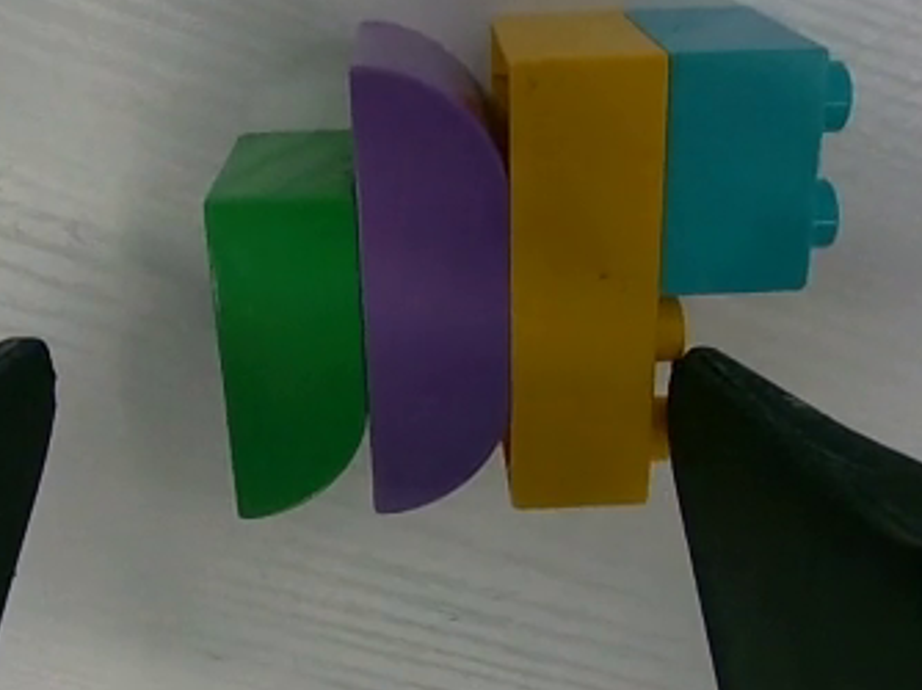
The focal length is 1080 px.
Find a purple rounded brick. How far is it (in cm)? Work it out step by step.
Pixel: (432, 178)
Endpoints: (363, 268), (506, 260)
Span in the image = √((506 − 363)² + (268 − 260)²) = 143 px
Physical span ≈ 1.8 cm
Distance from the camera = focal length × physical span / span in the image = 1080 × 1.8 / 143 = 13.6 cm
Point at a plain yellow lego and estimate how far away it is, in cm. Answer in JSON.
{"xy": [578, 75], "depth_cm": 12.8}
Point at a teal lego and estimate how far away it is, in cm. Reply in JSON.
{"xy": [754, 89], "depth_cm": 12.9}
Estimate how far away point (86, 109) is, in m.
0.162
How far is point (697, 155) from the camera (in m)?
0.131
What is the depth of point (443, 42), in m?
0.158
